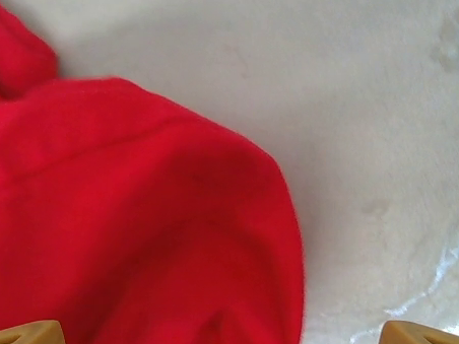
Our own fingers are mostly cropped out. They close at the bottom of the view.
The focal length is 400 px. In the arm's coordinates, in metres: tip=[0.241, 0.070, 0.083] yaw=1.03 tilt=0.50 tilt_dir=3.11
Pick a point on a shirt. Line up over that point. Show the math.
Shirt: pixel (120, 241)
Going straight down, the gripper lands at: (253, 293)
Error right in the picture ~ -0.036 m
Error up in the picture ~ 0.019 m
Picture right, in the arm's axes = (cos(yaw), sin(yaw)) = (cos(1.03), sin(1.03)) = (0.515, 0.857)
Picture up, in the arm's axes = (-sin(yaw), cos(yaw)) = (-0.857, 0.515)
Move = error right * picture right + error up * picture up = -0.036 * (0.515, 0.857) + 0.019 * (-0.857, 0.515) = (-0.035, -0.021) m
Goal = tip + move = (0.241, 0.070) + (-0.035, -0.021) = (0.206, 0.049) m
Distance to move = sqrt((-0.035)**2 + (-0.021)**2) = 0.041 m
Lined up already (within 0.02 m)? 0.041 >= 0.02, so no
